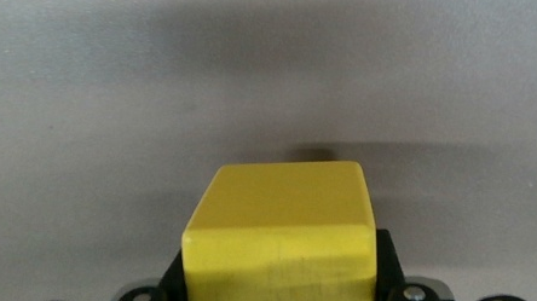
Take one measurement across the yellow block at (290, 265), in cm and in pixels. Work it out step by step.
Physical size ~ 4.9 cm
Edge pixels: (184, 265), (375, 265)
Size in the image = 375 - 184 = 191 px
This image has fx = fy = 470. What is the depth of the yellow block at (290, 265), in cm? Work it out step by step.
Depth = focal length * physical size / size in the image = 470 * 4.9 / 191 = 12.1 cm
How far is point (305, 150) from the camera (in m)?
0.191
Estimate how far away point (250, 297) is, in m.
0.118
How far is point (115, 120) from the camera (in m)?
0.197
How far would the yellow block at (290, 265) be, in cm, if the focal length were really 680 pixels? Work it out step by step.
Depth = focal length * physical size / size in the image = 680 * 4.9 / 191 = 17.4 cm
